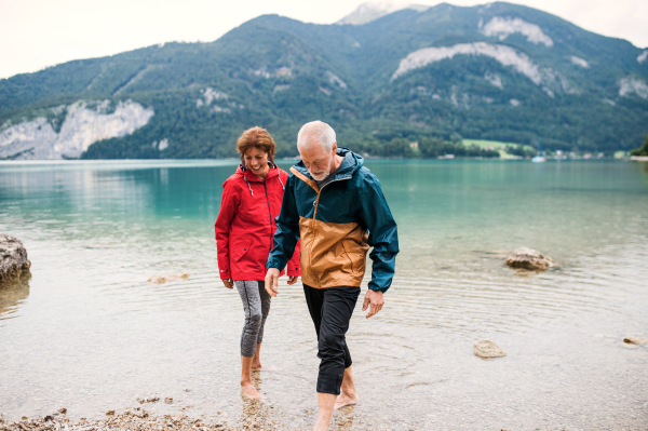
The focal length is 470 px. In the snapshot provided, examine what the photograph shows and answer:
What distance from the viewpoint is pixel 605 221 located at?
740 inches

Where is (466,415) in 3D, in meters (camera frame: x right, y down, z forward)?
(1.19, 1.68, 3.98)

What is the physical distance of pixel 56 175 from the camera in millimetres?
67812

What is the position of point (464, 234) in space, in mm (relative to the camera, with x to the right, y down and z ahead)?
(4702, 649, 15805)

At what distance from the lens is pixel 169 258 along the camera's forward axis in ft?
39.3

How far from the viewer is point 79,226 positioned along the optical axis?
60.6ft

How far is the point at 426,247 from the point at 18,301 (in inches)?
384

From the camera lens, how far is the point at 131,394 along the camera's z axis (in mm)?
4367

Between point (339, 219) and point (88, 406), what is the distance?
282cm

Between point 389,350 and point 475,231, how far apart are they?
1196 cm

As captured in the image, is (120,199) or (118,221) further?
(120,199)

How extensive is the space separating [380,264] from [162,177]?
6078cm

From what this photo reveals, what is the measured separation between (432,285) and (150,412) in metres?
6.14

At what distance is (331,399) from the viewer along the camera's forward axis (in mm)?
3365

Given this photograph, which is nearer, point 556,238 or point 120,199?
point 556,238

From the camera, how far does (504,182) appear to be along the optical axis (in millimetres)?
48625

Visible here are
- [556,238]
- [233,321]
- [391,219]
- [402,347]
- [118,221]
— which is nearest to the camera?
[391,219]

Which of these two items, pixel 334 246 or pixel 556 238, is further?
pixel 556 238

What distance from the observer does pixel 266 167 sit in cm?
430

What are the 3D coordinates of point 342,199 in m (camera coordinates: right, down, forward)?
(0.13, -0.11, 3.34)

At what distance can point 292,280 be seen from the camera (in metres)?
4.30

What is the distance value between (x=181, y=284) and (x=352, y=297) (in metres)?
6.32

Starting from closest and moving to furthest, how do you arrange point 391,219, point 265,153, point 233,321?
point 391,219 < point 265,153 < point 233,321
